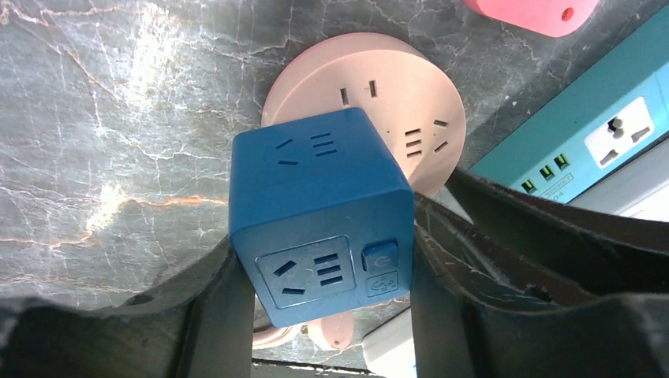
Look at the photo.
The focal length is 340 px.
Direction in the image for moving the blue cube plug at column 321, row 193 to the teal power strip at column 605, row 118? Answer up or down.
up
Pretend the robot grabs the blue cube plug at column 321, row 193 and brings it to the teal power strip at column 605, row 118. Does the gripper carry it left or right in the frame?
right
Is the blue cube plug at column 321, row 193 narrow enough to fit between gripper fingers opened all the way to 14 cm? Reply YES or NO.
YES
